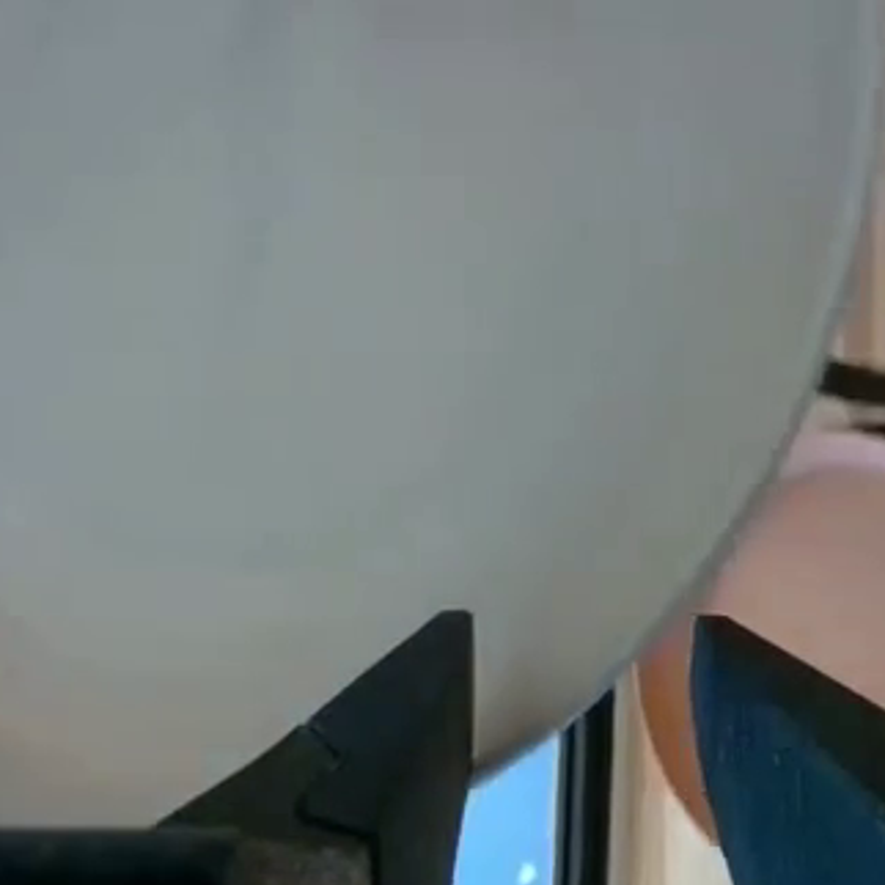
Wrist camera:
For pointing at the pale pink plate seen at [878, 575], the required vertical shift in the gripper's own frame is down.
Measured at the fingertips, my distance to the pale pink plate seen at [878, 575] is 28 cm.
